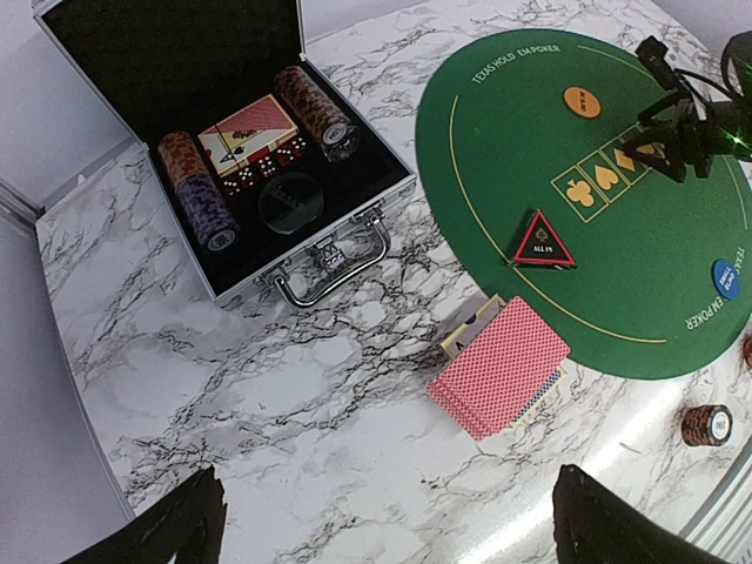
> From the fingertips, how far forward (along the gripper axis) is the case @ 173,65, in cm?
28.3 cm.
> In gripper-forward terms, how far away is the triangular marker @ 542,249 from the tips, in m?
0.262 m.
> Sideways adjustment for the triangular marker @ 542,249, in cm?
14.3 cm to the right.
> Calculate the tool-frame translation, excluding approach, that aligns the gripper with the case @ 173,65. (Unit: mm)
193 mm to the left; 154 mm up.
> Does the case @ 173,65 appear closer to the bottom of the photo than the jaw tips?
No.
